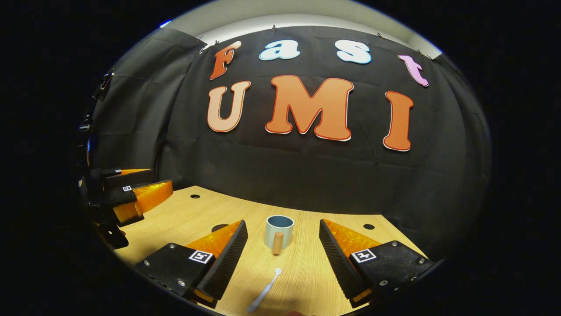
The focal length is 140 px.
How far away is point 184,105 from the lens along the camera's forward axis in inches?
24.66

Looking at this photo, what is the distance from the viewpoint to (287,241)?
1.052 ft

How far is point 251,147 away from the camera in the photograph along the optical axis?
629mm

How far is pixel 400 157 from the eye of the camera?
1.467 ft

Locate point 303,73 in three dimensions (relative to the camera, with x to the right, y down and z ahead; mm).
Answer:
(99, -452, 508)

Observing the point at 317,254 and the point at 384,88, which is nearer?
the point at 317,254

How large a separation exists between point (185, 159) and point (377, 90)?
108.2 cm

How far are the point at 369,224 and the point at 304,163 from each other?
1.366 feet

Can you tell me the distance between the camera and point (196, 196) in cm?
59.1

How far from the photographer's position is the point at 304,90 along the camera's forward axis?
0.513 meters

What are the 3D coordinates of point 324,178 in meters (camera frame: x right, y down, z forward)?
(0.181, 0.079, 0.573)

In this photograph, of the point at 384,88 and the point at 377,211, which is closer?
the point at 384,88

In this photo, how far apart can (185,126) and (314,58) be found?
82.3 cm

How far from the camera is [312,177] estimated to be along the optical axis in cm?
58.5

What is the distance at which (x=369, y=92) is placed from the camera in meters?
0.446

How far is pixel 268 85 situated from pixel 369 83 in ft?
1.530

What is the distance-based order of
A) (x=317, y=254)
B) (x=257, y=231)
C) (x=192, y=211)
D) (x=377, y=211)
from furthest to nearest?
(x=377, y=211) → (x=192, y=211) → (x=257, y=231) → (x=317, y=254)
